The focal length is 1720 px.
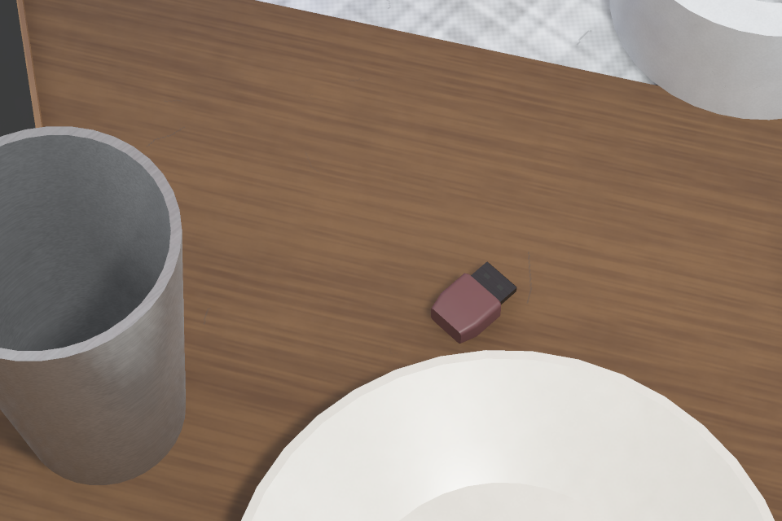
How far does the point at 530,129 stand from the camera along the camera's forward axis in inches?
24.28

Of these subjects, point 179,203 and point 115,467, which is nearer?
point 115,467

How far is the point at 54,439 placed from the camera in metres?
0.509

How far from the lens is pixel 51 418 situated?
49.0cm

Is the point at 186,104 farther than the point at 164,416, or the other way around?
the point at 186,104

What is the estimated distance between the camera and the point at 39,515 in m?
0.544

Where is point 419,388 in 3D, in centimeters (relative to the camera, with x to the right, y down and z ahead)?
(0.9, 4.0, 54.1)

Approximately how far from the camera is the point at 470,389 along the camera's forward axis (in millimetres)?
543

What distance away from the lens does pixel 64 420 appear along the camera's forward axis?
492 millimetres

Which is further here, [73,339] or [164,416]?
[73,339]

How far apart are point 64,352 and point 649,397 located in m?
0.187

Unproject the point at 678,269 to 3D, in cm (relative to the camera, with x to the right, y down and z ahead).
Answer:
(9.8, 0.3, 58.7)

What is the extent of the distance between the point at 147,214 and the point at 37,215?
37 millimetres

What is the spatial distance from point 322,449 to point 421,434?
0.033 m

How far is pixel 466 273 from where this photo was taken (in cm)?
58.7

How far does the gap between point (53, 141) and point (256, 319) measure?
4.59 inches

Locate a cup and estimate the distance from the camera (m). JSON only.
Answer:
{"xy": [77, 286], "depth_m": 0.543}

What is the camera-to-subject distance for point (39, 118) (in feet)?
2.011
